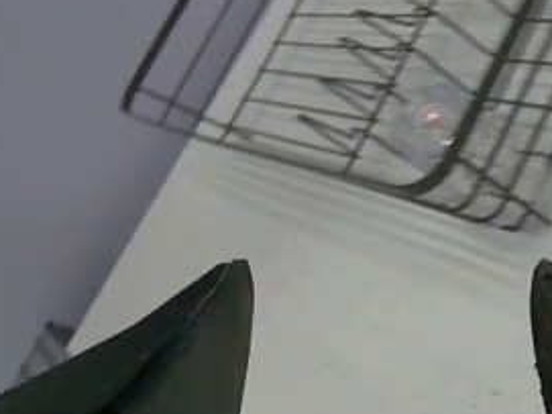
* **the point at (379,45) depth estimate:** 25.5 inches
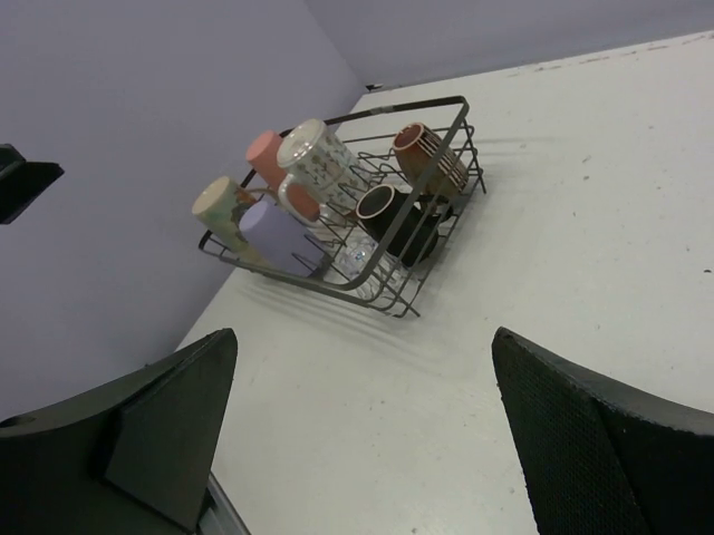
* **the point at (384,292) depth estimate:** 19.2 inches
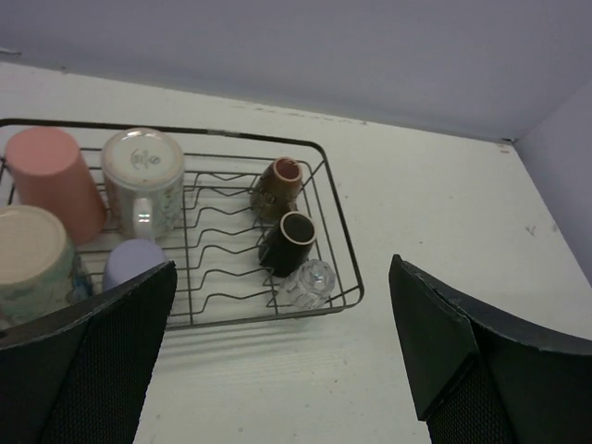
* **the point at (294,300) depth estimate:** 17.7 inches
